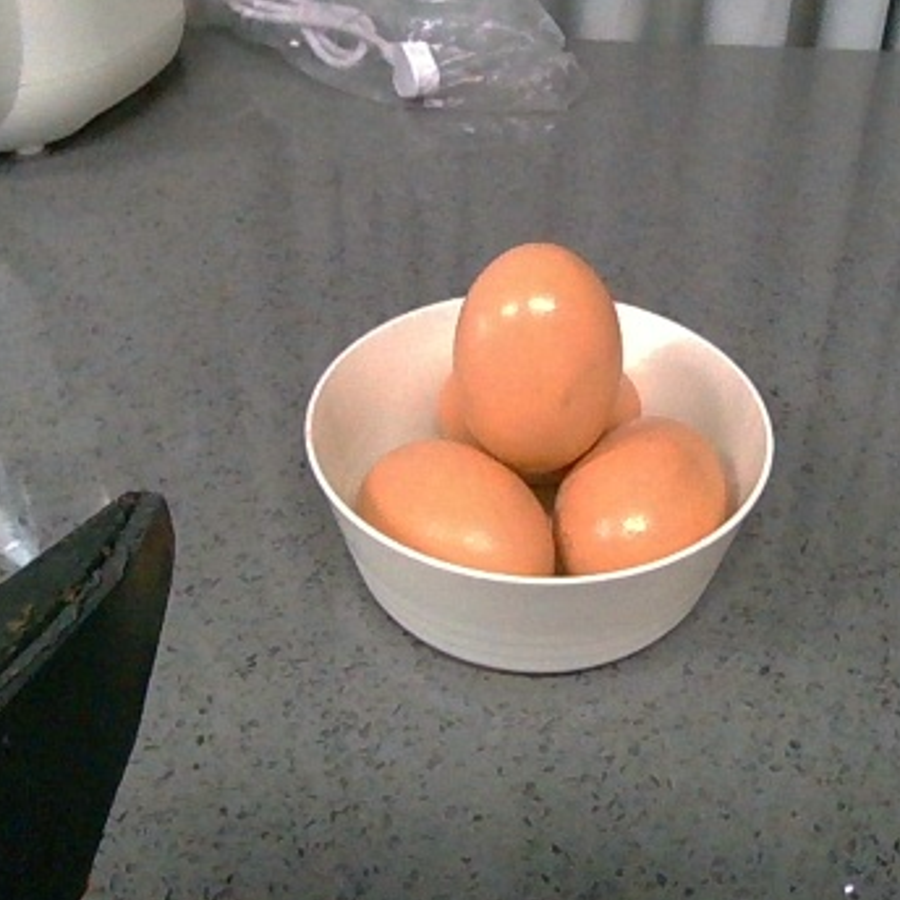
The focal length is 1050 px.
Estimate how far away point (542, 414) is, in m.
0.26
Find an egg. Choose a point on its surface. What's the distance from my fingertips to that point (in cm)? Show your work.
Where the fingertips would meet: pixel (575, 532), depth ≈ 10.0 cm
Egg: pixel (644, 495), depth ≈ 24.8 cm
Ahead = object depth - fingertip depth = 24.8 - 10.0 = 14.8 cm
Right of the fingertips ≈ 2.8 cm
Down from the fingertips ≈ 2.5 cm
Straight-line distance = sqrt(ahead^2 + right^2 + down^2) = sqrt(14.8^2 + 2.8^2 + 2.5^2) = 15.3 cm
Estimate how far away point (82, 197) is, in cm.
48.6
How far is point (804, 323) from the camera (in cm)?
39.7
